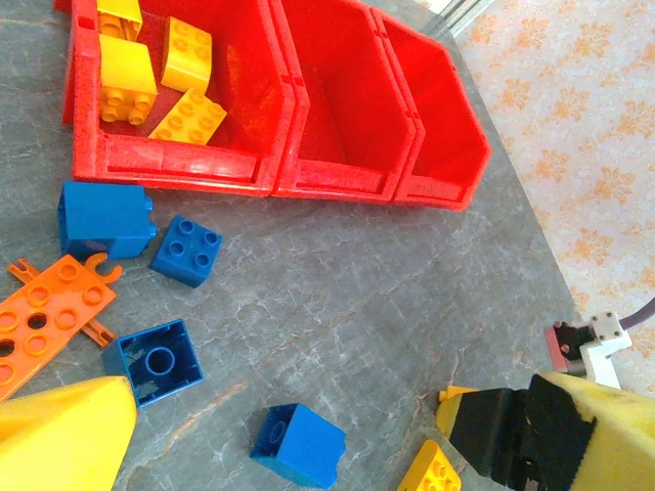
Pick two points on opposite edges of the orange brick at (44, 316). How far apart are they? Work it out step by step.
Real size ≈ 3.2 cm
Opposite edges: (20, 289), (67, 342)
Size in the image = √((67 - 20)² + (342 - 289)²) = 71 px
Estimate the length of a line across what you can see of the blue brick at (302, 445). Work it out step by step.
Real size ≈ 4.8 cm
Opposite edges: (263, 426), (337, 463)
Size in the image = √((337 - 263)² + (463 - 426)²) = 83 px
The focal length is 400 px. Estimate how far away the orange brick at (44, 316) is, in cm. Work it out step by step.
Depth = focal length · real size / size in the image = 400 · 3.2 / 71 = 18.0 cm
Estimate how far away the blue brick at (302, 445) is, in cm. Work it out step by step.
Depth = focal length · real size / size in the image = 400 · 4.8 / 83 = 23.1 cm
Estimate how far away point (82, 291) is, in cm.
19.7
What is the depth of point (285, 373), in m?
0.266
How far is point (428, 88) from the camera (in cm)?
44.6
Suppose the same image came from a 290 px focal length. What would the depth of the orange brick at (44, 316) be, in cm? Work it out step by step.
Depth = focal length · real size / size in the image = 290 · 3.2 / 71 = 13.1 cm
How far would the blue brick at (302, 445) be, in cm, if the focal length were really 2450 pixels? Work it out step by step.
Depth = focal length · real size / size in the image = 2450 · 4.8 / 83 = 141.7 cm
